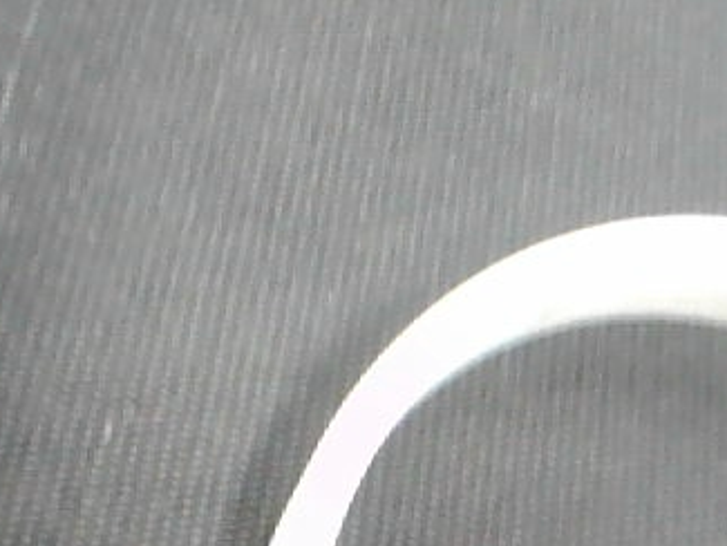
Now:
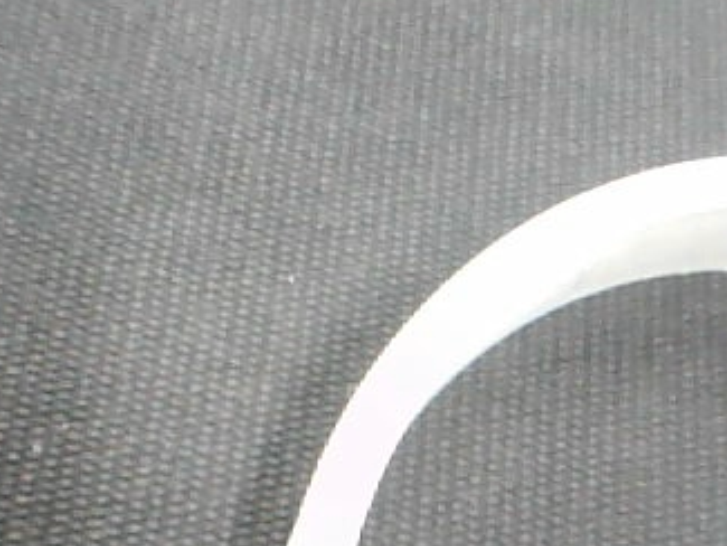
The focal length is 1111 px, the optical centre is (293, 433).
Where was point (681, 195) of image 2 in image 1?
[670, 251]
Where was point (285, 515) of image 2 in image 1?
hidden
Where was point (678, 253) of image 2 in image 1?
[663, 299]
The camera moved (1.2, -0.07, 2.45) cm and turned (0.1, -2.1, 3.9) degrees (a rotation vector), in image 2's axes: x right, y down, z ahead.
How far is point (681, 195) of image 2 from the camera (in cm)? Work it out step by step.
Match in image 1: (670, 251)
Lens distortion: small
Without the rotation = (670, 251) rotated by (-0.1, 2.1, -3.9) degrees = (702, 224)
Parallax in y = 224 - 195 = 29 px
Pixels from centre = 224 - 433 = -209 px
Depth = (focal length * move down - pixels from centre * move ahead) / parallax = (1111 * (-0.07) - (-209) * 2.45) / 29 = (-77.77 - (-512.05)) / 29 = 434.28 / 29 = 15.0 cm
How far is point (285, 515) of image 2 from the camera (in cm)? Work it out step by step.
Match in image 1: hidden, so can't triangulate
Depth ~ 15.2 cm
